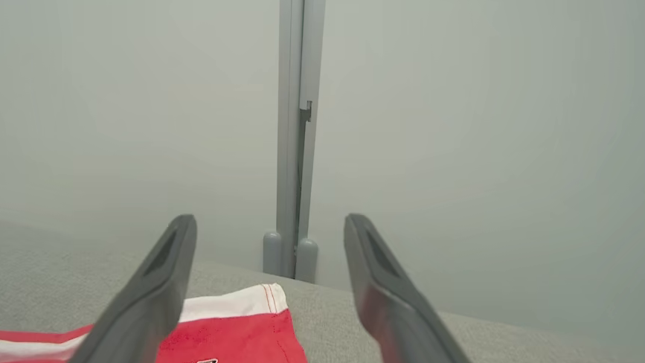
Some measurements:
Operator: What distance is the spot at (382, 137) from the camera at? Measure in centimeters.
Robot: 60.7 centimeters.
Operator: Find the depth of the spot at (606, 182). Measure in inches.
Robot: 22.4 inches.
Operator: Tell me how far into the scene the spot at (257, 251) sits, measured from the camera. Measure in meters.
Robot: 0.739 meters.
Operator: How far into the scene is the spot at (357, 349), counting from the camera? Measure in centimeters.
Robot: 31.3 centimeters.
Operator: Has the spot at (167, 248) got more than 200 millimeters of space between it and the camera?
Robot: No.
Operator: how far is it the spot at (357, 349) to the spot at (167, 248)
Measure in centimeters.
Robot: 26.7 centimeters.
